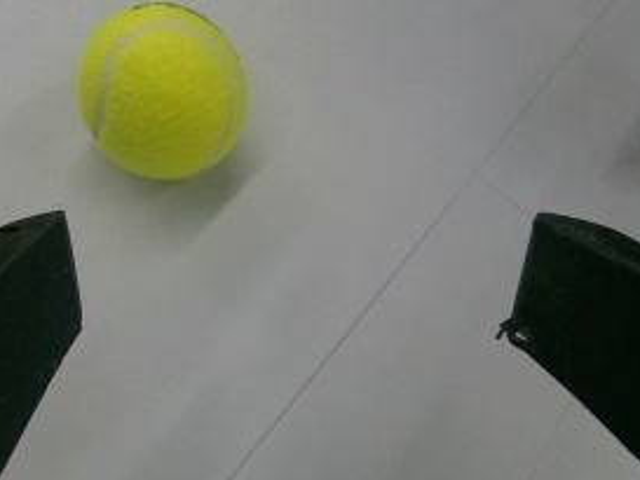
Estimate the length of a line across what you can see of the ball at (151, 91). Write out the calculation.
Physical span ≈ 6.4 cm
Edge pixels: (76, 91), (247, 91)
Span in the image = 247 − 76 = 171 px
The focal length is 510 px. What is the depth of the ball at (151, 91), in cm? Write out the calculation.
Distance from the camera = focal length × physical span ÷ span in the image = 510 × 6.4 ÷ 171 = 19.1 cm
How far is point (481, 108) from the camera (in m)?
0.272
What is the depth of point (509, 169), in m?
0.260
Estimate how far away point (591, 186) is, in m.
0.264
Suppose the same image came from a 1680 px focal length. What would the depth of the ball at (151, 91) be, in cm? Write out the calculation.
Distance from the camera = focal length × physical span ÷ span in the image = 1680 × 6.4 ÷ 171 = 62.9 cm
